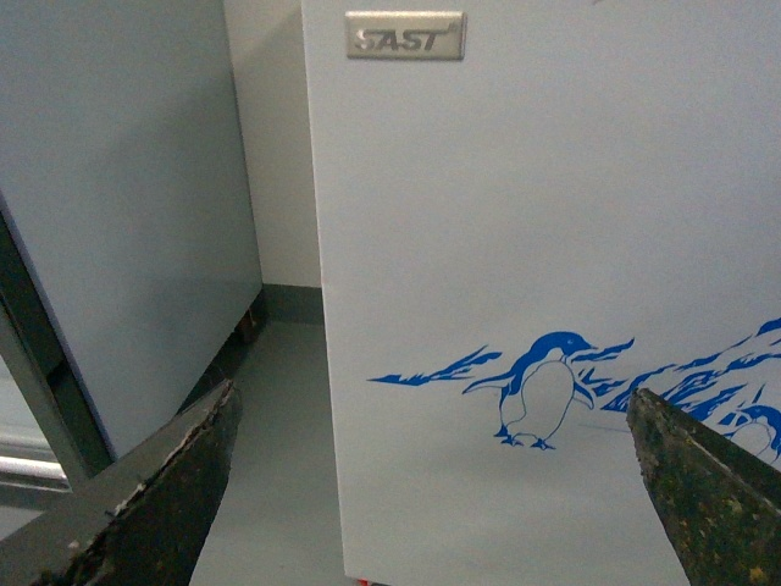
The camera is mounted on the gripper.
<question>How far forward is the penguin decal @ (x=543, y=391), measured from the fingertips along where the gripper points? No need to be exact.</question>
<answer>Around 23 centimetres</answer>
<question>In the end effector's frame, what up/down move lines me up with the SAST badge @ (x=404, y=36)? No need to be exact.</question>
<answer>6 centimetres up</answer>
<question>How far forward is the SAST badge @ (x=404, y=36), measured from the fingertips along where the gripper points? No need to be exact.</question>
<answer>Around 24 centimetres</answer>
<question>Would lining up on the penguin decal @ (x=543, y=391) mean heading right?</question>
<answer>Yes</answer>
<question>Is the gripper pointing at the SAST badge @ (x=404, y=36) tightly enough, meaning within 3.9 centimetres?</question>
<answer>No</answer>
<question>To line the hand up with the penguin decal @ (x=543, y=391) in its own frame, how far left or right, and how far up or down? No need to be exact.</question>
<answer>12 centimetres right, 20 centimetres down</answer>
